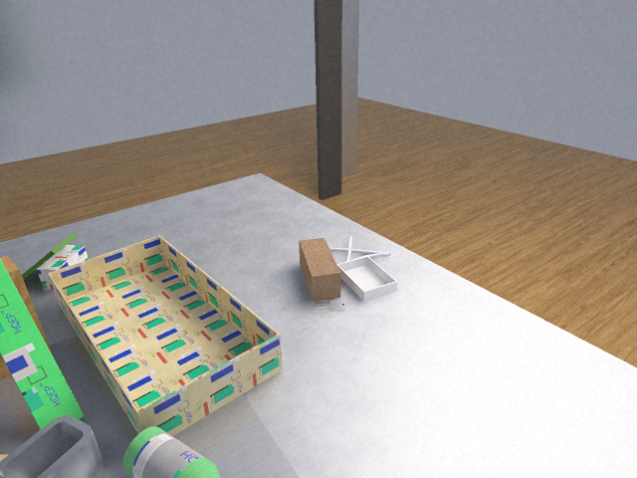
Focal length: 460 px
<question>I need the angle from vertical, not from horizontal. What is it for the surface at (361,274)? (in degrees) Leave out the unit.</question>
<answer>90</answer>
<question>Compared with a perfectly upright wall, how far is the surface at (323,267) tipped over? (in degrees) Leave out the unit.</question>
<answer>90</answer>
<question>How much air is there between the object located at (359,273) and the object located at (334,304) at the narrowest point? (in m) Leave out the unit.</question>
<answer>0.03</answer>
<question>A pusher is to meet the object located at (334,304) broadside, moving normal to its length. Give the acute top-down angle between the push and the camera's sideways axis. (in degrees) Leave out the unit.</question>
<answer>89</answer>
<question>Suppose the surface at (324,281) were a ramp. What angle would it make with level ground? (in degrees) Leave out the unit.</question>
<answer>90</answer>
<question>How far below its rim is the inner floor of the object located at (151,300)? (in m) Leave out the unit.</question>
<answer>0.06</answer>
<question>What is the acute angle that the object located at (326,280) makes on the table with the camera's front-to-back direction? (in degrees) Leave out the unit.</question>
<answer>11</answer>
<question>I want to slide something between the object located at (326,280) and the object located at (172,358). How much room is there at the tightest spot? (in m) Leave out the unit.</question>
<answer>0.13</answer>
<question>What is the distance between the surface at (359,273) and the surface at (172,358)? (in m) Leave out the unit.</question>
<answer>0.34</answer>
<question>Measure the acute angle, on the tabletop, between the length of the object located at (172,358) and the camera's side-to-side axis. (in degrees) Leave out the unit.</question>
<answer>49</answer>
